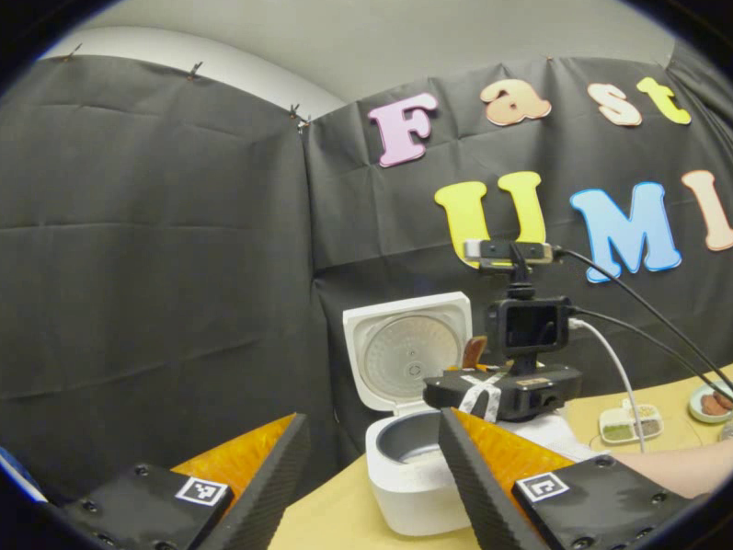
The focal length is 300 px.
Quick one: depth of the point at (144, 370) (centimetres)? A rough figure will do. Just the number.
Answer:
58
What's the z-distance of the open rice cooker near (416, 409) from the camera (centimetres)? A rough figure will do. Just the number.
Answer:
64
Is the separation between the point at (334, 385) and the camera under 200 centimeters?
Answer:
Yep
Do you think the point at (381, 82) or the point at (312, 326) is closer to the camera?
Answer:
point at (312, 326)
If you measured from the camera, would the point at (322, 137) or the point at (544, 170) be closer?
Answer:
point at (544, 170)
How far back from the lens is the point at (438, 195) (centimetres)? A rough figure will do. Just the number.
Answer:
97
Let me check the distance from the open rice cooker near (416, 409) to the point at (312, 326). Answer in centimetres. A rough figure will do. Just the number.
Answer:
59
